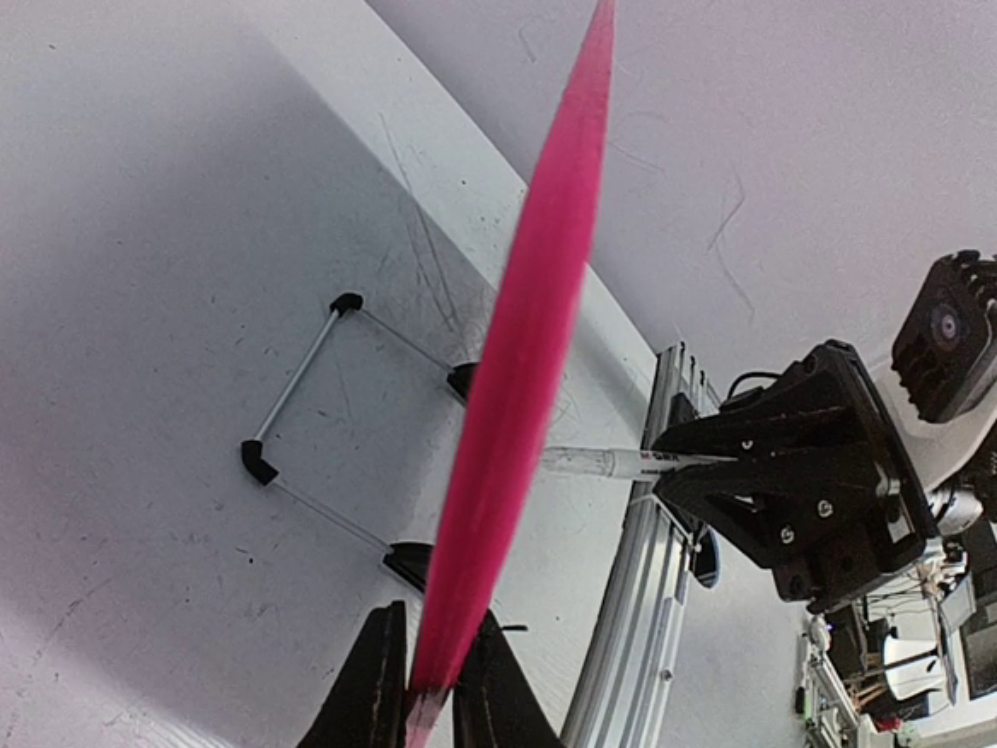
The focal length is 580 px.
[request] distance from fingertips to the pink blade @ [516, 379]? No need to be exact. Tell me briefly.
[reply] The distance from the fingertips to the pink blade @ [516, 379] is 7 cm.
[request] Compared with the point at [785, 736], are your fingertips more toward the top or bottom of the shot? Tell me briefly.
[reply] The fingertips are closer to the top edge than the point at [785, 736].
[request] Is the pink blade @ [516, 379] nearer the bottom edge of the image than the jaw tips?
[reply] No.
